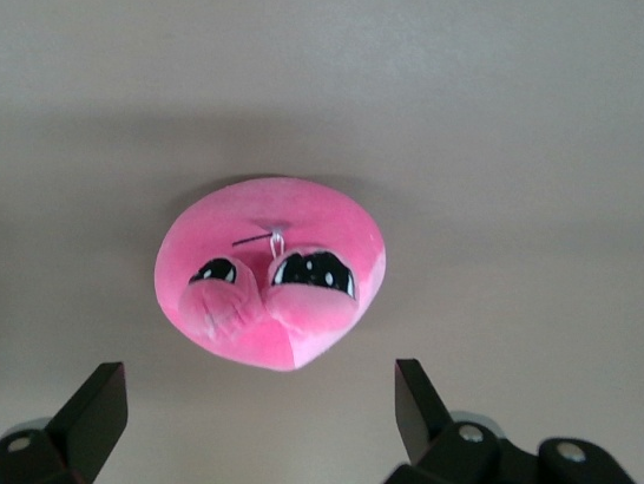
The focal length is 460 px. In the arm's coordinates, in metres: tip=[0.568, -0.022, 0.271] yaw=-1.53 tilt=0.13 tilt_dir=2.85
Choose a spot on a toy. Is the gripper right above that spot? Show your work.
Toy: at (271, 265)
Going straight down, the gripper lands at: (281, 246)
Offset right in the picture ~ -0.005 m
Offset up in the picture ~ -0.008 m
Picture right, in the arm's axes = (cos(yaw), sin(yaw)) = (cos(-1.53), sin(-1.53)) = (0.041, -0.999)
Picture up, in the arm's axes = (-sin(yaw), cos(yaw)) = (0.999, 0.041)
Move = offset right * picture right + offset up * picture up = -0.005 * (0.041, -0.999) + (-0.008) * (0.999, 0.041) = (-0.008, 0.005) m
New position = tip + move = (0.568, -0.022) + (-0.008, 0.005) = (0.560, -0.017) m
Distance to move = sqrt((-0.008)**2 + 0.005**2) = 0.009 m
Lined up (within 0.02 m)? 0.009 < 0.02, so yes
